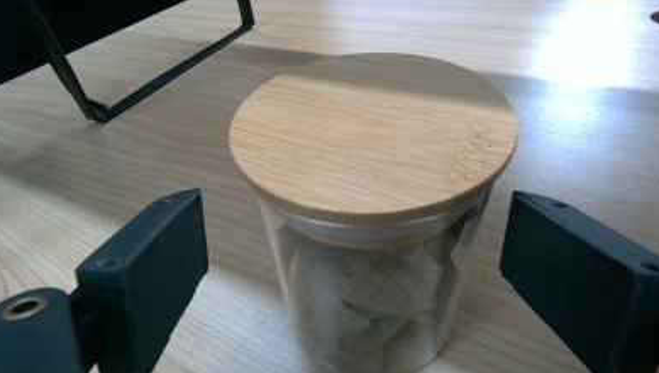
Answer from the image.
Work out which of the nearer-centre jar @ 373,214 and pixel 171,99 is closer to the camera. Tell me briefly.
the nearer-centre jar @ 373,214
depth of pixel 94,173
Roughly is fine. Tell me briefly.
23 cm.
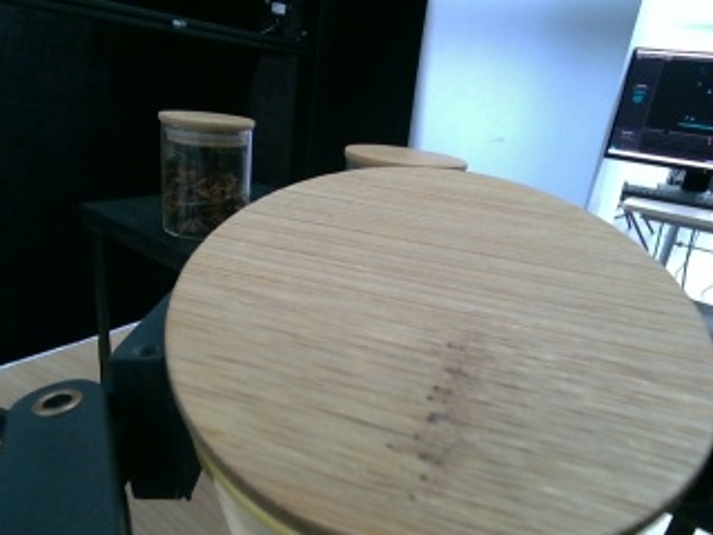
Work out which of pixel 645,192 and pixel 21,186 is closer to the camera. Tell me briefly.
pixel 21,186
depth of pixel 357,32
Roughly is fine. Tell me briefly.
165 cm.
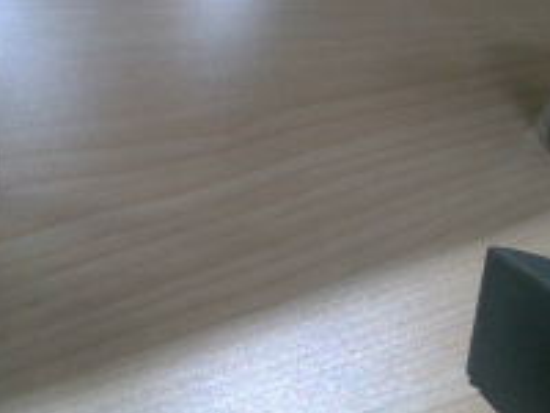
Work out which of pixel 292,144 and pixel 122,257 is closer to the camera. Tell me briefly.
pixel 122,257
depth of pixel 325,221
Roughly is fine. Tell me briefly.
19 cm.
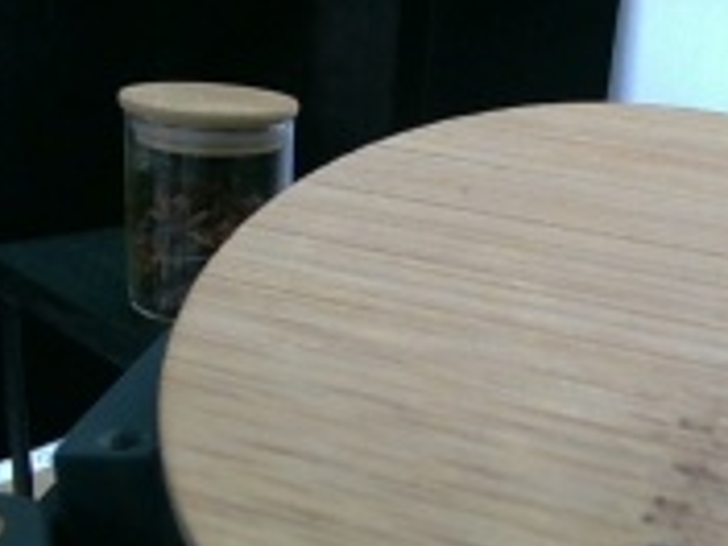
Work out which of the jar @ 204,196 and pixel 316,84 is closer to the camera. Tell me briefly.
the jar @ 204,196
depth of pixel 31,35
Roughly is fine. Tell me briefly.
131 cm.
